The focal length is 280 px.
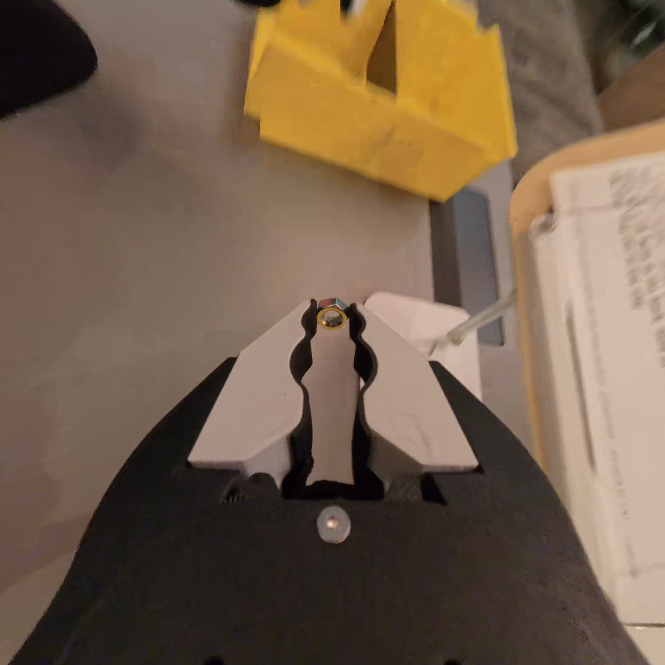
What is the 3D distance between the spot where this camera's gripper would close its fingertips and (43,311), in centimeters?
23.1

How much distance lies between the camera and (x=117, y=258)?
0.793 feet

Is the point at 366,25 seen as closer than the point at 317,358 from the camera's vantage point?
No

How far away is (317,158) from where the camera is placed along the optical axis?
1.137 ft

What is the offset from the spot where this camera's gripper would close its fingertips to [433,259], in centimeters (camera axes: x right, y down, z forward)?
(13.7, -8.4, 22.7)

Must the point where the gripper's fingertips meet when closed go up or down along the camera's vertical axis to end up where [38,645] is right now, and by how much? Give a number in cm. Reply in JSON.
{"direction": "down", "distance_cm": 5.9}

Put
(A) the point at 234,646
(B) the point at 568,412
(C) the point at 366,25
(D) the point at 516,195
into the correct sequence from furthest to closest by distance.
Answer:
(C) the point at 366,25
(D) the point at 516,195
(B) the point at 568,412
(A) the point at 234,646

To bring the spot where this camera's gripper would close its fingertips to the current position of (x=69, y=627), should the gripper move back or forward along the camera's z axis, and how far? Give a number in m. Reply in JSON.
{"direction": "back", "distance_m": 0.112}

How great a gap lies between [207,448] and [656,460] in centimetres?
20.1

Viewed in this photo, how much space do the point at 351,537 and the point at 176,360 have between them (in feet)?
0.78

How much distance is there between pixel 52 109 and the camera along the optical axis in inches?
9.80

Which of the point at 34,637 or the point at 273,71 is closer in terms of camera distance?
the point at 34,637

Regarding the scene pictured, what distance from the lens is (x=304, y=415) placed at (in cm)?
7.5

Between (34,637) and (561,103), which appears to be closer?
(34,637)

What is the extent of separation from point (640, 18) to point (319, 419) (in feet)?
17.81

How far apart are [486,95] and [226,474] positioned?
1.680ft

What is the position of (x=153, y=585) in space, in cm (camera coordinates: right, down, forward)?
(-2.7, 3.8, 4.2)

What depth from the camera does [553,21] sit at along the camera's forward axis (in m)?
2.55

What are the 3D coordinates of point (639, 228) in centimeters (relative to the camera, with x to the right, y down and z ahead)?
(18.2, -6.1, 16.5)

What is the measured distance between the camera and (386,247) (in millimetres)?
354

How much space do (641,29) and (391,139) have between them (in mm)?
4896

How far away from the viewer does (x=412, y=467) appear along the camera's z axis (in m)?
0.06

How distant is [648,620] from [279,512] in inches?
7.35

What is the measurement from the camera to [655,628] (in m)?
0.12

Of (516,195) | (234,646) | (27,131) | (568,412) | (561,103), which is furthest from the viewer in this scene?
(561,103)

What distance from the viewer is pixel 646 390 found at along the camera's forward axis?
14.4cm

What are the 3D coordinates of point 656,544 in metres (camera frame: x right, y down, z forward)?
(0.147, 0.096, 0.127)
